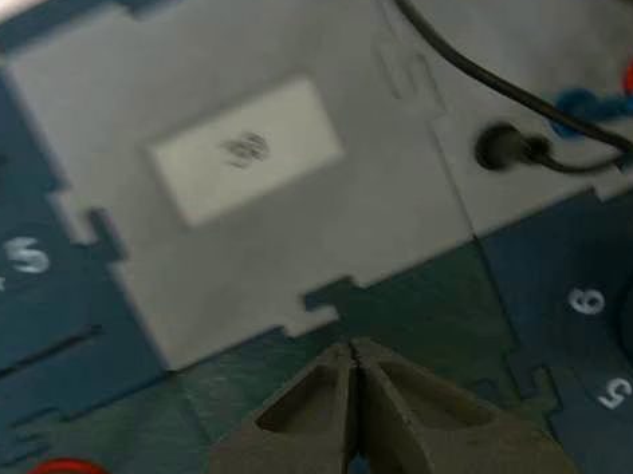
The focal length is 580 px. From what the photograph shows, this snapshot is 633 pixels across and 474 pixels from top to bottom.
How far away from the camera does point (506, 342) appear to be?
174mm

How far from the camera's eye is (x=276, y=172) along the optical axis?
0.165 metres

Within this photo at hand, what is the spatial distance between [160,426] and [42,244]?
0.065m

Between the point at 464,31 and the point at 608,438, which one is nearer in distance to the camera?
the point at 464,31

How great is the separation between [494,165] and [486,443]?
0.326ft

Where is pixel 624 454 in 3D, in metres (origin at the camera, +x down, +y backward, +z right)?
(0.069, -0.180, 0.098)

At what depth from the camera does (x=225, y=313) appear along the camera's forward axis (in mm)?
170

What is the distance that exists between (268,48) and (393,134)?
4.1 centimetres

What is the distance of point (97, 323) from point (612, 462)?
16.5 cm

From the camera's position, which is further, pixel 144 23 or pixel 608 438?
pixel 608 438

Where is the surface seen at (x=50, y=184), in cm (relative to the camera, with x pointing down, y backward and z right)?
(-1.5, -16.2, -7.4)

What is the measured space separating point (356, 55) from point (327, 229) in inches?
1.90

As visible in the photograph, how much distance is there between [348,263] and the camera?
0.554 feet

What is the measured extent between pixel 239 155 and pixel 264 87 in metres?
0.020

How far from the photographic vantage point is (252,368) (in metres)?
0.173

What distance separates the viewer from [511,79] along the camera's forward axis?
0.161 meters

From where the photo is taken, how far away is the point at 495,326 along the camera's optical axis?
17.3cm

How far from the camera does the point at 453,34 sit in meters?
0.159

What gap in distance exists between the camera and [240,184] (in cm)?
16.5

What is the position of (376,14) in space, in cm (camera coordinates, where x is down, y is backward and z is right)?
(-6.0, -15.8, 1.6)

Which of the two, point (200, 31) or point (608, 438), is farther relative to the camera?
point (608, 438)
